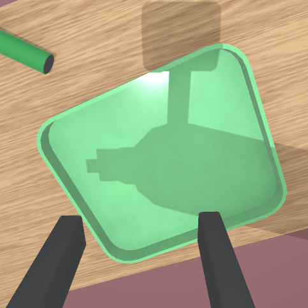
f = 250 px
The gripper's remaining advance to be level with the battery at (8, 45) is 7.5 cm.
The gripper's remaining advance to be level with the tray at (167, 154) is 8.2 cm.
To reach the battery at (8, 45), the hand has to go left.
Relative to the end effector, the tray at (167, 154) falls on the right.
